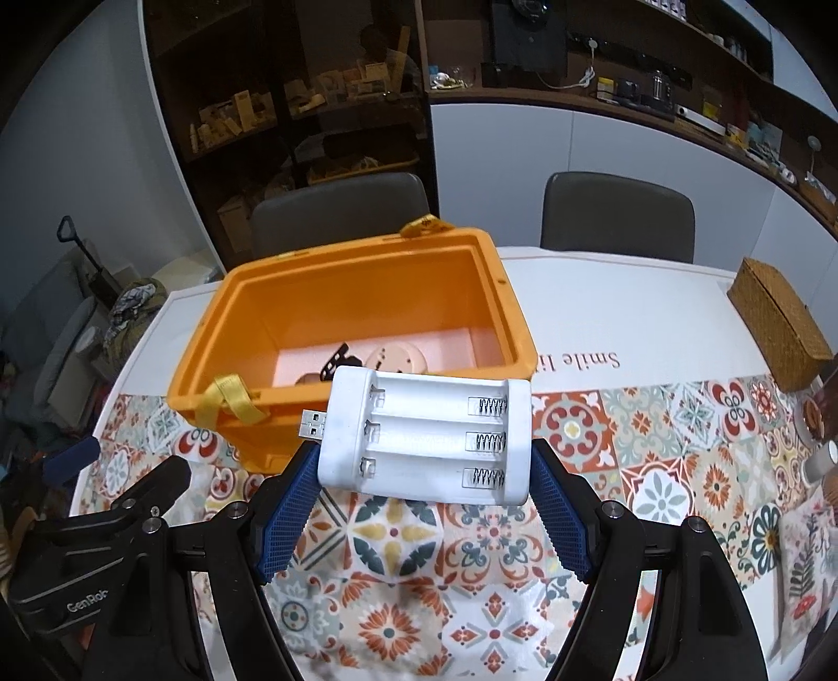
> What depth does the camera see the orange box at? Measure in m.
0.348 metres
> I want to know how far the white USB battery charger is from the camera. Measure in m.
0.114 metres
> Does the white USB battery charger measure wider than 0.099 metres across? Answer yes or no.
no
